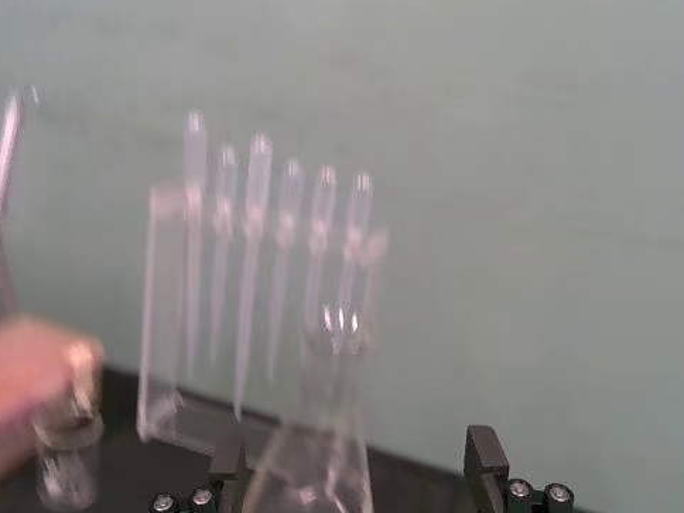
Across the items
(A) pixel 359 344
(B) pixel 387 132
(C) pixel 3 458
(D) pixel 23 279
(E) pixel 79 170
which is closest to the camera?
(A) pixel 359 344

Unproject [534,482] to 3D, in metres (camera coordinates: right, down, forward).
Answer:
(0.239, 0.281, 0.698)

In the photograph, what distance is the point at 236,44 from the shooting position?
66.3 cm

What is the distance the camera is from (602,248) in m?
0.61

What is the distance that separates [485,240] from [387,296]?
0.14m

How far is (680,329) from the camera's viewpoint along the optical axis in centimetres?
60.9

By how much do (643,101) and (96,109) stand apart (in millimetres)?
660

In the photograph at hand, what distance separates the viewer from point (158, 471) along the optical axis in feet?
1.26

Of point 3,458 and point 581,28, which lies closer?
point 3,458

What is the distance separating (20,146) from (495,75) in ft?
2.17

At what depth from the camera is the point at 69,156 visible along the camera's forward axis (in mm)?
768

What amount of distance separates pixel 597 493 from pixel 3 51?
38.35 inches

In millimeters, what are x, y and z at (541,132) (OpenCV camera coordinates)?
(212, -132, 596)

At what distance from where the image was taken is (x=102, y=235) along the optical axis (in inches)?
30.94

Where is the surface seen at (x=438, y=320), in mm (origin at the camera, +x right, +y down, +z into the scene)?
(117, 77, 680)

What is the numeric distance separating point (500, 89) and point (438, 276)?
0.723ft

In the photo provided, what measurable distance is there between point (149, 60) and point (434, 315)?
0.48 metres

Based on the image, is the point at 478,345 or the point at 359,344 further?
the point at 478,345

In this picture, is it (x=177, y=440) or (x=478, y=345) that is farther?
(x=478, y=345)

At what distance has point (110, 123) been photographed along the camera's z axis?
73.8 cm

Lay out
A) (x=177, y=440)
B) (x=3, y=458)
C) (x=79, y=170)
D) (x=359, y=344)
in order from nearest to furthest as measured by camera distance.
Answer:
1. (x=359, y=344)
2. (x=3, y=458)
3. (x=177, y=440)
4. (x=79, y=170)

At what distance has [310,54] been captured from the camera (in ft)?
2.11

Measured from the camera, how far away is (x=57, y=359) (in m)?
0.40
